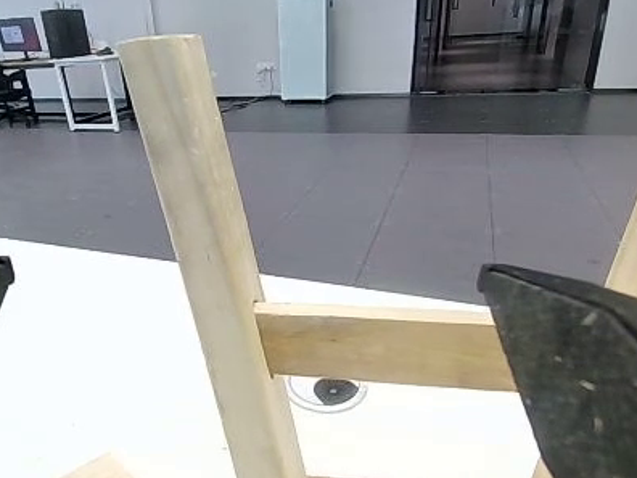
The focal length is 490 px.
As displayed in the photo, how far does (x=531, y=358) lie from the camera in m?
0.085

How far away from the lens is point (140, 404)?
0.319 m

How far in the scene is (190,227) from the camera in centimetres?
14.6

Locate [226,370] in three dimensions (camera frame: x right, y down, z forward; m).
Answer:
(-0.031, 0.044, 0.160)

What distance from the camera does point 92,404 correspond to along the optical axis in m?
0.318

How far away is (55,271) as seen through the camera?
49.5 centimetres

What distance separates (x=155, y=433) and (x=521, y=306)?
27.1 centimetres

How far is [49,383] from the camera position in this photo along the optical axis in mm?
335

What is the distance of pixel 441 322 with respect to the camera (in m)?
0.167

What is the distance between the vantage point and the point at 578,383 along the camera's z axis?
0.075m

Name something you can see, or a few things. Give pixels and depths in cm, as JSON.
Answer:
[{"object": "legs", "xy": [221, 309], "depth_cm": 15.4}]

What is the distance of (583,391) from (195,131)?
112 millimetres

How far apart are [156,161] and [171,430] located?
218mm

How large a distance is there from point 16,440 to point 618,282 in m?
0.327

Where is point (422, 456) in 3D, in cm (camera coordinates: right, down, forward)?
(5.8, 12.3, 28.8)

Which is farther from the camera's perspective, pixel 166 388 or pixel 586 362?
pixel 166 388

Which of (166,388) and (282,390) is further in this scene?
(166,388)

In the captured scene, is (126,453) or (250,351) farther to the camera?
(126,453)
